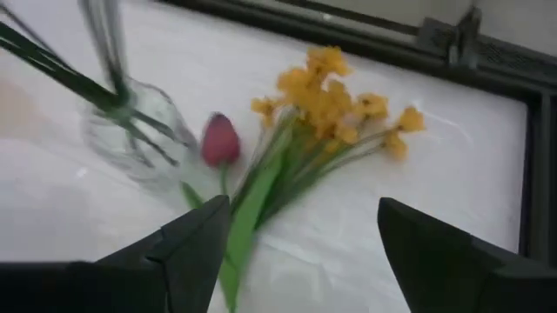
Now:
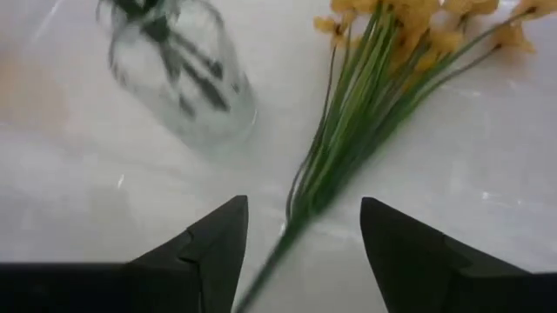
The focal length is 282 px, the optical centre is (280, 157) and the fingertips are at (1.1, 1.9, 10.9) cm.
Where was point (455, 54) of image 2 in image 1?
[353, 145]
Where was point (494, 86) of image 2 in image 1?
[377, 173]
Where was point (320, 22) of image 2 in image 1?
[257, 103]
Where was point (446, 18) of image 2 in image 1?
[352, 119]
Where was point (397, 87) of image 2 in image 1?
[308, 161]
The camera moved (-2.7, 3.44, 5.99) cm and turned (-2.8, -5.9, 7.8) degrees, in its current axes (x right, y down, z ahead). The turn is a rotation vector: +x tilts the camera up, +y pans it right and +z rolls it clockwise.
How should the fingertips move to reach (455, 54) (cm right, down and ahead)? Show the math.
Same point in image 1: (353, 145)
Lens distortion: small
With the camera's turn undone = (353, 145) rotated by (2.8, 5.9, -7.8) degrees = (382, 118)
Disparity in x = 382 - 455 = -73 px
Pixels from centre = 382 - 280 = 102 px
Depth = (focal length · move right - pixels from centre · move ahead) / disparity = (282 · (-2.7) - 102 · 5.99) / (-73) = (-761.4 - 610.98) / (-73) = -1372.38 / (-73) = 18.8 cm
Right of the camera ≈ 11.8 cm
Down from the camera ≈ -7.0 cm
From the fingertips = (right, down, depth) - fingertips = (11.8, -7.0, 18.8) - (1.1, 1.9, 10.9) = (10.7, -8.9, 7.9) cm
Is that point where the fingertips would close? no
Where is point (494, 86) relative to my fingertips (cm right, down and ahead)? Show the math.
Same point in image 1: (377, 173)
Lens distortion: small
With the camera's turn undone = (377, 173) rotated by (2.8, 5.9, -7.8) degrees = (411, 144)
Disparity in x = 411 - 494 = -83 px
Pixels from centre = 411 - 280 = 131 px
Depth = (focal length · move right - pixels from centre · move ahead) / disparity = (282 · (-2.7) - 131 · 5.99) / (-83) = (-761.4 - 784.69) / (-83) = -1546.09 / (-83) = 18.6 cm
Right of the camera ≈ 14.3 cm
Down from the camera ≈ -4.8 cm
From the fingertips = (right, down, depth) - fingertips = (14.3, -4.8, 18.6) - (1.1, 1.9, 10.9) = (13.2, -6.7, 7.7) cm
Is that point where the fingertips would close? no
